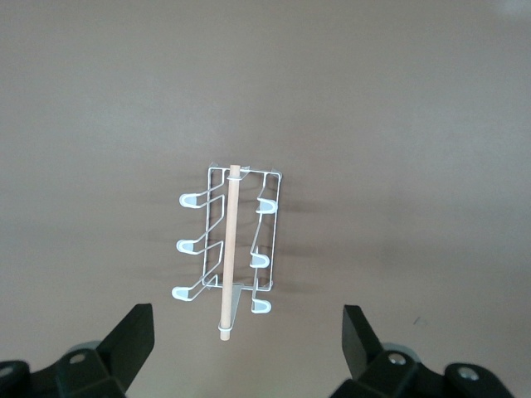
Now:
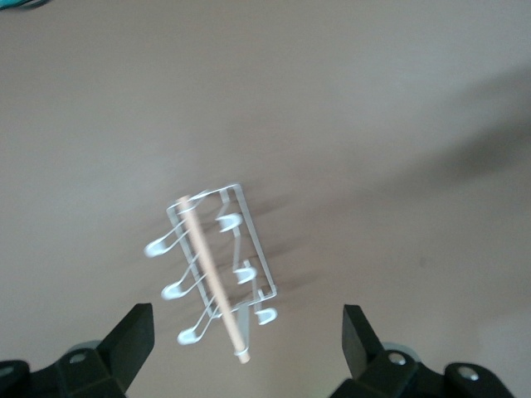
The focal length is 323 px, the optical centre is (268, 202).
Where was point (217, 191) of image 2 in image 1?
[261, 173]
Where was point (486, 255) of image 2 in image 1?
[479, 341]
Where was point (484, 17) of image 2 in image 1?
out of view
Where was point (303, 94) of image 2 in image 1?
[378, 118]
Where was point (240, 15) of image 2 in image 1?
[353, 20]
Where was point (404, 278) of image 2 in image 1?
[393, 327]
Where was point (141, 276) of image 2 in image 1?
[156, 219]
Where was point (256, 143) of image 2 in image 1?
[315, 144]
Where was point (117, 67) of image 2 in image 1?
[219, 20]
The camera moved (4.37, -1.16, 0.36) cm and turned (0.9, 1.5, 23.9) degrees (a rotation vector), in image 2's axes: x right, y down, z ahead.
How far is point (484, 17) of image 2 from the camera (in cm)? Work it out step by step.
Same point in image 1: out of view, so can't triangulate
Depth ≈ 58.8 cm
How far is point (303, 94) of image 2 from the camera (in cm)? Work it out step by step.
Same point in image 1: (378, 118)
Lens distortion: small
Corrected for the turn = (378, 118) rotated by (-0.9, -1.5, -23.9) degrees = (327, 89)
Disparity in x = 327 - 303 = 24 px
Pixels from centre = 327 - 268 = 59 px
Depth = (focal length × move right - pixels from centre × move ahead) / disparity = (323 × 4.37 - 59 × 0.36) / 24 = (1411.51 - 21.24) / 24 = 1390.27 / 24 = 57.9 cm
